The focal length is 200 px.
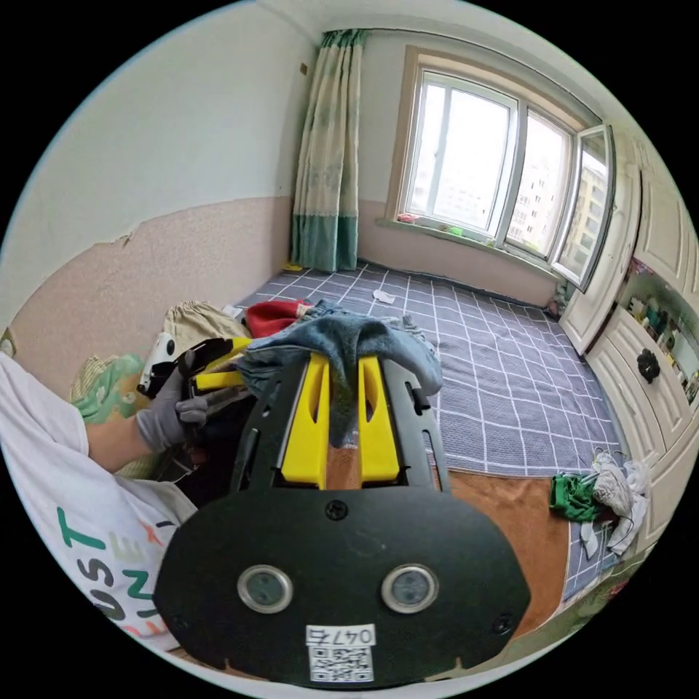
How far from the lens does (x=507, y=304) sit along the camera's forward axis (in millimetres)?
1560

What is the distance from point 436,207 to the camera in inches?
62.06

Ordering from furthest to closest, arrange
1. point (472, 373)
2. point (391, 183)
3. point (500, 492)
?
point (391, 183) > point (472, 373) > point (500, 492)

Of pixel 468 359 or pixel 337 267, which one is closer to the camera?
pixel 468 359

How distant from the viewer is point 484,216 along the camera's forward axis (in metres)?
1.480

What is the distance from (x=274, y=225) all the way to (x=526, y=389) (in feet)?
6.685

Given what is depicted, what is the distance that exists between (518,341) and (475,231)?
112.0cm

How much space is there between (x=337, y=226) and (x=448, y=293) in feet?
3.474

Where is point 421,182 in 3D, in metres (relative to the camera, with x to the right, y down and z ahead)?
(0.638, -1.611, 1.431)

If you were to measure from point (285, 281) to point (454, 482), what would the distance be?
5.393 feet

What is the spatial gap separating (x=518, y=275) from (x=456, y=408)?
5.237 ft

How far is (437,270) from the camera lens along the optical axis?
167.7 cm

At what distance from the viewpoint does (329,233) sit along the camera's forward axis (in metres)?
1.460

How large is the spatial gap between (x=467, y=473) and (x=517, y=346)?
102.1 cm

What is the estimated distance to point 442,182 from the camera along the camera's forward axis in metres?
1.390

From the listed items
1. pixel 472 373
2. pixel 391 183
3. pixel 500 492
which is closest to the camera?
pixel 500 492

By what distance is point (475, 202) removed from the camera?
1423 millimetres

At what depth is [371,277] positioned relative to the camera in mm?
1648

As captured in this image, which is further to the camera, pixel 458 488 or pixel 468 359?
pixel 468 359

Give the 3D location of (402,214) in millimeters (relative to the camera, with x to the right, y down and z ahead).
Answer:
(439, -1267, 1547)

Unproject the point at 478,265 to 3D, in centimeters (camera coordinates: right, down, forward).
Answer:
(112.0, -81.1, 152.4)

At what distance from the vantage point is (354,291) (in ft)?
4.680
